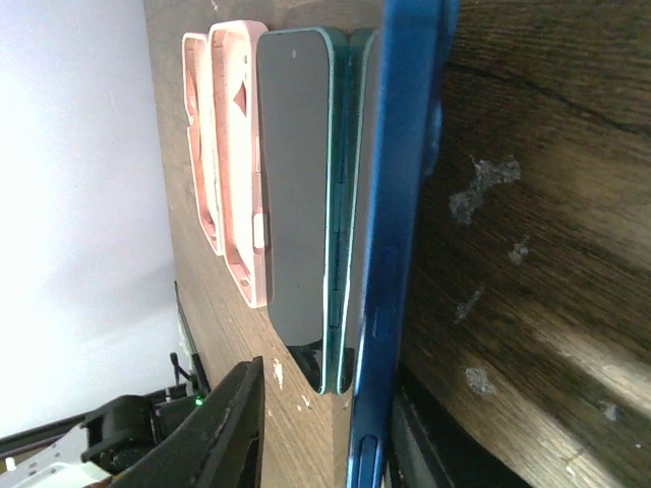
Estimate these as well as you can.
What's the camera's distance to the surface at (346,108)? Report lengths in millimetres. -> 121 millimetres
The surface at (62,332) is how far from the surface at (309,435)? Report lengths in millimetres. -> 719 millimetres
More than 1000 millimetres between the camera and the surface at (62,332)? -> no
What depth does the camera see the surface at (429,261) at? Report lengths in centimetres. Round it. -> 11 centimetres
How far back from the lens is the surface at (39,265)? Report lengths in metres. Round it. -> 0.68 metres
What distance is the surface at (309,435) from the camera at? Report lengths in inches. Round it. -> 9 inches
